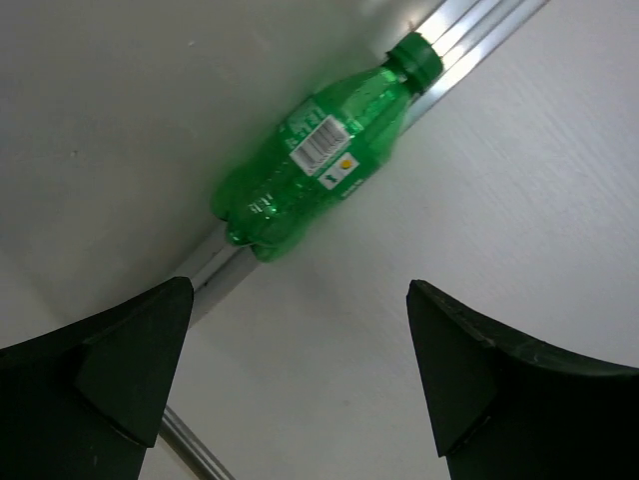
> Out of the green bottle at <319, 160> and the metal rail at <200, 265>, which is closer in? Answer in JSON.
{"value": "green bottle"}
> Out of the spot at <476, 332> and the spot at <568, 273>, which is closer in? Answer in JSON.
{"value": "spot at <476, 332>"}
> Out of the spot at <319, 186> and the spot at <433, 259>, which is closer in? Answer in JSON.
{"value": "spot at <319, 186>"}
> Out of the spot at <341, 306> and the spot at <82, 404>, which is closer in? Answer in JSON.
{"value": "spot at <82, 404>"}
